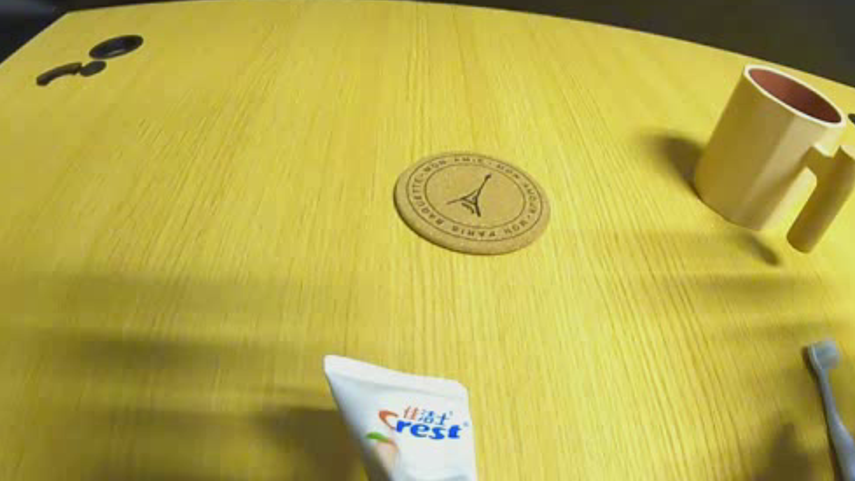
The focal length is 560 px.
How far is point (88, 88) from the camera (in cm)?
36.8
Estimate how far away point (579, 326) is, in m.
0.276
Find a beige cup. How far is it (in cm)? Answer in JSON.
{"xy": [763, 153], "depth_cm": 30.2}
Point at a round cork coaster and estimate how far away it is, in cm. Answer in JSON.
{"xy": [469, 200], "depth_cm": 32.2}
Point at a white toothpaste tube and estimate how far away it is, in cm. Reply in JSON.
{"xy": [418, 464], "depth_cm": 13.0}
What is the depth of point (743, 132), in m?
0.307
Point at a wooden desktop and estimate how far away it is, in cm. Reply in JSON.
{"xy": [147, 341], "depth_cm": 23.6}
